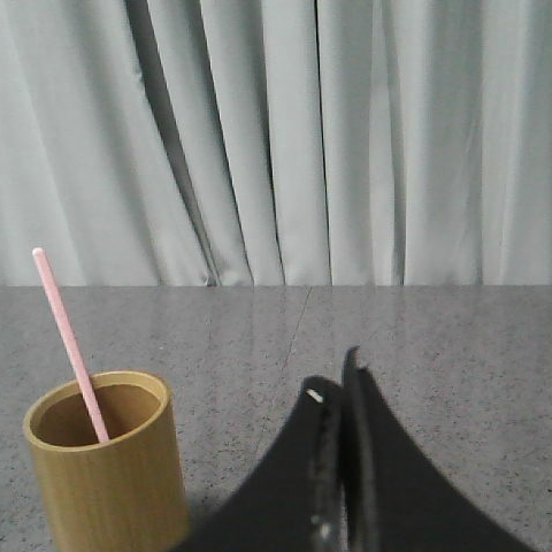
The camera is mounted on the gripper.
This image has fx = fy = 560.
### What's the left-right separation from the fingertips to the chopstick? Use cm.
16.7 cm to the left

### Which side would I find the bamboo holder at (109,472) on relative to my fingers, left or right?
left

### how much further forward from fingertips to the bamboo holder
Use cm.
approximately 15.0 cm

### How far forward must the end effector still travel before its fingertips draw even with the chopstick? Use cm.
approximately 21.8 cm

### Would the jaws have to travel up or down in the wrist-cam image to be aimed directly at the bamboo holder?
down

